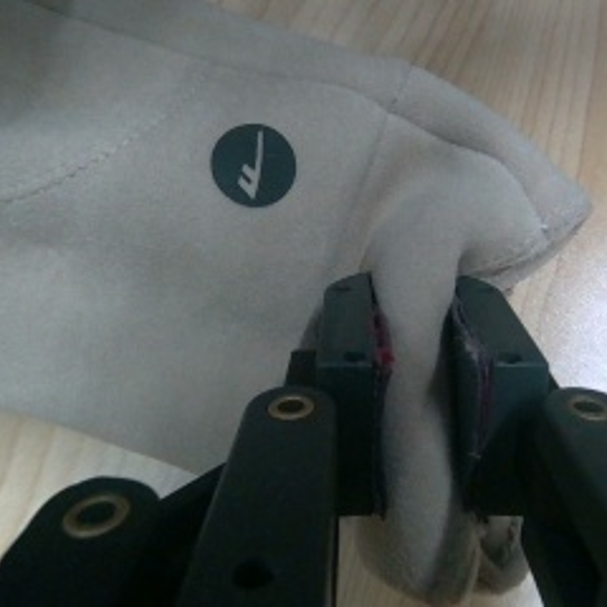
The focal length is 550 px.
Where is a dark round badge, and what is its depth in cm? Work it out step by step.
Pixel: (254, 160)
Edge pixels: (213, 165), (294, 165)
Apparent size = 294 - 213 = 81 px
Physical size ≈ 2.0 cm
Distance = focal length × physical size / apparent size = 550 × 2.0 / 81 = 13.6 cm
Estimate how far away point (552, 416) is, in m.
0.070
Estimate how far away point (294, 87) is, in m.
0.141
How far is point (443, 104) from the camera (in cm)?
12.8
